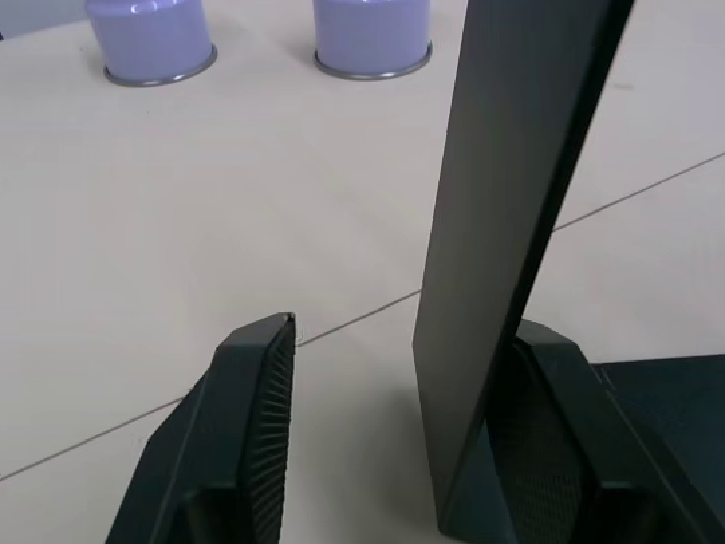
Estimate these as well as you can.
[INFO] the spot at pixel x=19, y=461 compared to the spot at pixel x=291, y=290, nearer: the spot at pixel x=19, y=461
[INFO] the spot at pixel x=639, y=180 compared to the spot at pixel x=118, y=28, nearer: the spot at pixel x=639, y=180
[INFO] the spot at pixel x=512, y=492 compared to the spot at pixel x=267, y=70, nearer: the spot at pixel x=512, y=492
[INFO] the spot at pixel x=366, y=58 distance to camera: 328 mm
